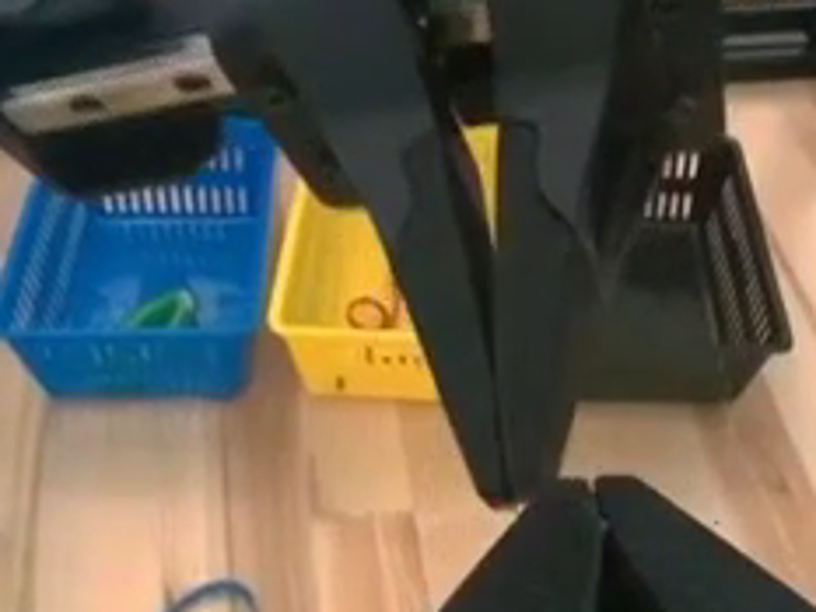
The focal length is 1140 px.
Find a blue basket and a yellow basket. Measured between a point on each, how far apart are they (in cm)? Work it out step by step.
Blue basket: pixel (166, 243), depth ≈ 59.9 cm
Yellow basket: pixel (362, 361), depth ≈ 49.7 cm
Offset across the image ≈ 13.0 cm
Depth offset = 59.9 − 49.7 = 10.2 cm
Total distance = √(offset across the image² + depth offset²) = √(13.0² + 10.2²) = 16.5 cm
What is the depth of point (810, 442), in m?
0.525
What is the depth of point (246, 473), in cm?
49.6
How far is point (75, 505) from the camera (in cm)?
47.9
